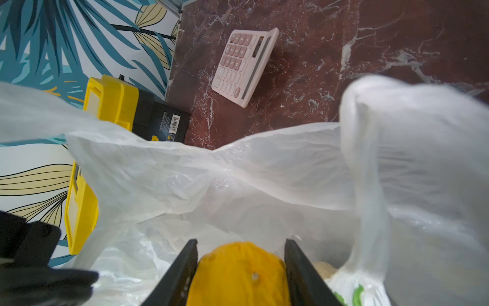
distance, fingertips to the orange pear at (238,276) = 0.6 inches
